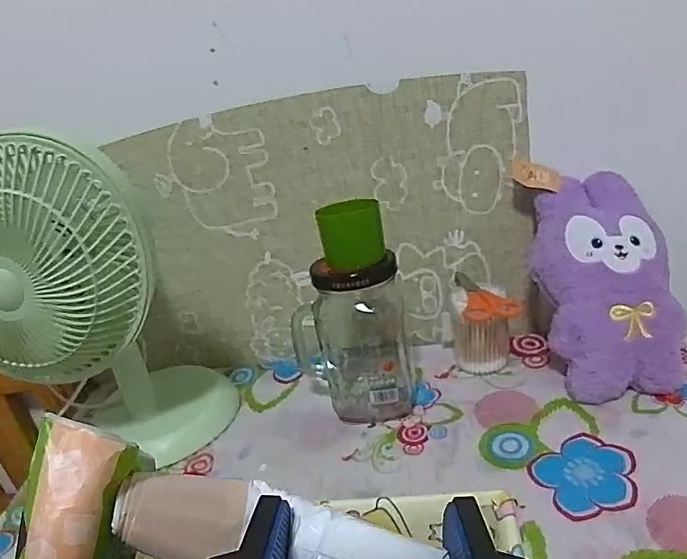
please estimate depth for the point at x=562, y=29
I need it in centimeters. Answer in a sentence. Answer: The z-distance from the camera to the point at x=562, y=29 is 45.6 centimeters.
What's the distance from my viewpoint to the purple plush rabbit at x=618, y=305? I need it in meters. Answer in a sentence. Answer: The distance from the camera to the purple plush rabbit at x=618, y=305 is 0.410 meters.
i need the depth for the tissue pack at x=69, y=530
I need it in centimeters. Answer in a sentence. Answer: The tissue pack at x=69, y=530 is at a depth of 9.2 centimeters.
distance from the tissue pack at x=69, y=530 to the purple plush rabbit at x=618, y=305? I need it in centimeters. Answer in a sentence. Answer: In the real scene, the tissue pack at x=69, y=530 and the purple plush rabbit at x=618, y=305 are separated by 43.2 centimeters, point to point.
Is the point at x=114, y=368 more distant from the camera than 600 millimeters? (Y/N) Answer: N
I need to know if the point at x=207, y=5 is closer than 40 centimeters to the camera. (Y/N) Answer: N
